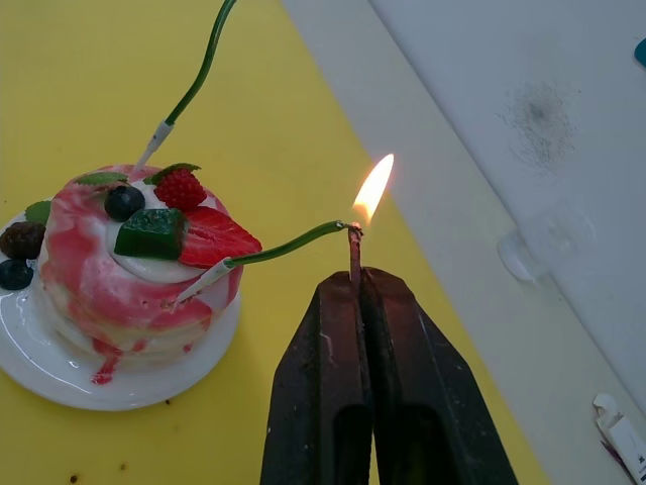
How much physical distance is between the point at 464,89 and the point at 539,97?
10.8 cm

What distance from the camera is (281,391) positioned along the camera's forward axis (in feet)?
0.21

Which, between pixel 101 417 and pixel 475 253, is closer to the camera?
pixel 101 417

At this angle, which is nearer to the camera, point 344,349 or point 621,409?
point 344,349

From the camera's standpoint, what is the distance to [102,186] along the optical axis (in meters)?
0.16

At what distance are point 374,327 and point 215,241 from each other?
10.3 cm

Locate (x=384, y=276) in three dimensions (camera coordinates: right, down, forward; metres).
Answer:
(0.014, 0.007, 0.088)

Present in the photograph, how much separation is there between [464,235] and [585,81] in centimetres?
25.0

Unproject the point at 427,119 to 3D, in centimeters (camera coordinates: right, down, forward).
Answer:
(15.3, -17.8, 56.7)

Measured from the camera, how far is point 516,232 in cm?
49.0

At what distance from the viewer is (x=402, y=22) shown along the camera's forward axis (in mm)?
645

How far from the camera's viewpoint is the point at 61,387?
0.541ft

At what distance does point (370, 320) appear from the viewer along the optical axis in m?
0.08

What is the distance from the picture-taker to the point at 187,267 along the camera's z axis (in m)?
0.16

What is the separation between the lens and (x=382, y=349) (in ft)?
0.23

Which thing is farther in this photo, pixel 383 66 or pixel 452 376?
pixel 383 66

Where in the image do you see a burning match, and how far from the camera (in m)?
(354, 258), 0.098 m
